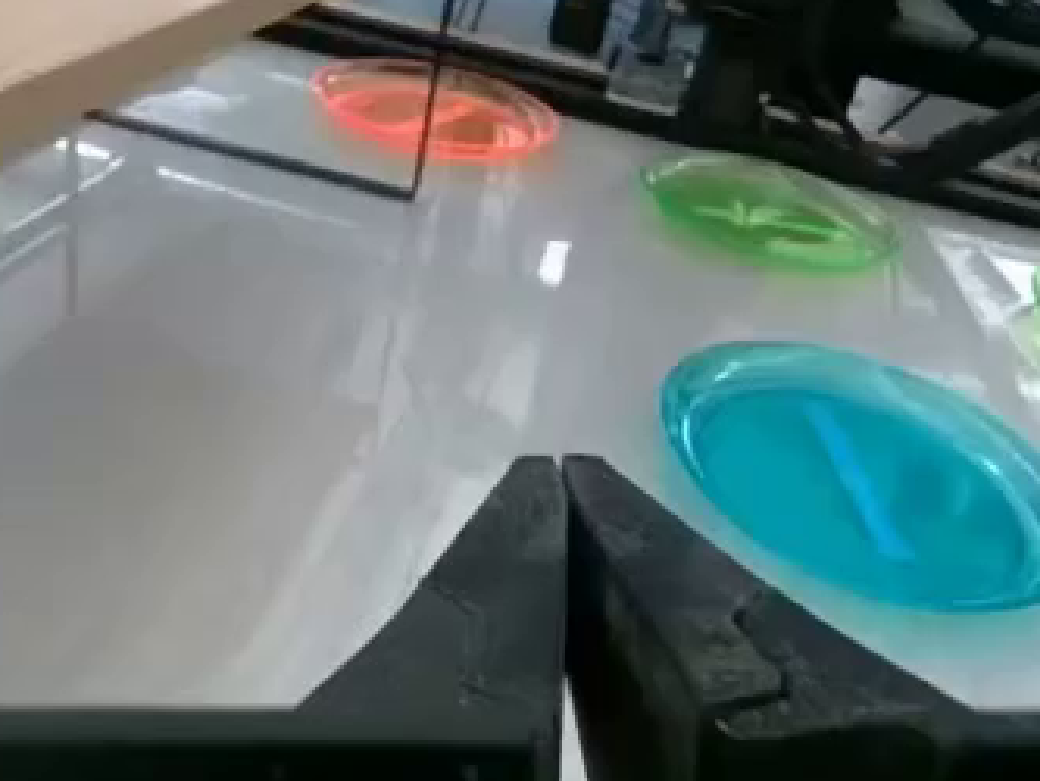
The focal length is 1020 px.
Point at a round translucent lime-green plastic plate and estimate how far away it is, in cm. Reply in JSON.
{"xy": [776, 217], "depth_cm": 60.5}
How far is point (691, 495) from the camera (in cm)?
36.4
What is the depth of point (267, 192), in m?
0.526
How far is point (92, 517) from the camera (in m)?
0.304
